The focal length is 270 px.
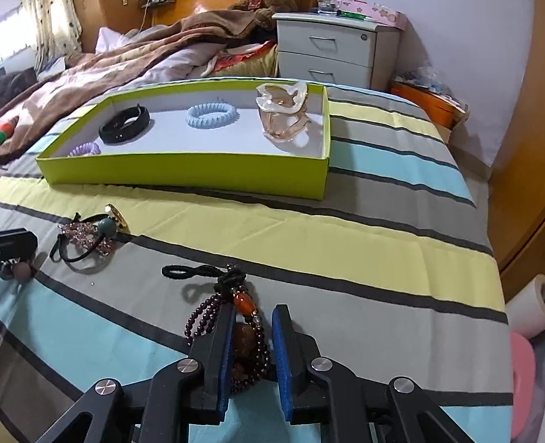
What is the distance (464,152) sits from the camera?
1.091 meters

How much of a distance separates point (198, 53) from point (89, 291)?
92.1 centimetres

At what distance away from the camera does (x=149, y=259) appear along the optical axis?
0.488ft

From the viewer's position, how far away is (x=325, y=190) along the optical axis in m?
0.188

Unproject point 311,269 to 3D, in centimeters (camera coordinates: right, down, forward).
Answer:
(2.1, 2.6, 14.4)

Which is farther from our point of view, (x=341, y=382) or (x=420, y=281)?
(x=420, y=281)

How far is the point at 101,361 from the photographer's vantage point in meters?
0.104

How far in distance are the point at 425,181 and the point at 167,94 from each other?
293mm

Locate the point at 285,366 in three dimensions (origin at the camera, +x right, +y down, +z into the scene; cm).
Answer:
(0.5, 4.5, 7.5)

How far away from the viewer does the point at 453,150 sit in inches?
44.16

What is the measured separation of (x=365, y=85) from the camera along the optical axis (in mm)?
837

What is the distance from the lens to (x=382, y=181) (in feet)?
0.645

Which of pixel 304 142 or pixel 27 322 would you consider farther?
pixel 304 142

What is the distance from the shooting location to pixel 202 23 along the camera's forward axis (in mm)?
913

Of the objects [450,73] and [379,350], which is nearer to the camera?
[379,350]

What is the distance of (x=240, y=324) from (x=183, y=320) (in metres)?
0.034

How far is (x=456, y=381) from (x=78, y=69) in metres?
1.935

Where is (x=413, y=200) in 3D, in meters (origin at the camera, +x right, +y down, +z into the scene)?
(0.107, -0.018, 0.183)

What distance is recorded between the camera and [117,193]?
7.57 inches

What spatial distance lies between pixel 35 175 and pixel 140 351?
28.4 centimetres

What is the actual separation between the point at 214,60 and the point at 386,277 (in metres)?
0.981

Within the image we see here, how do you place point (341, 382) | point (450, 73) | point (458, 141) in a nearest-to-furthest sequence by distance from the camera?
1. point (341, 382)
2. point (450, 73)
3. point (458, 141)

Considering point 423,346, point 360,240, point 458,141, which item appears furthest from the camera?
point 458,141
